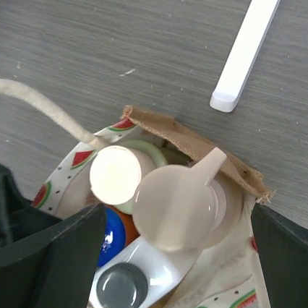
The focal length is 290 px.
In the approach direction, what's the distance between the fingertips and the tan pump-top bottle at [175, 199] (cm)?
Answer:
1.1
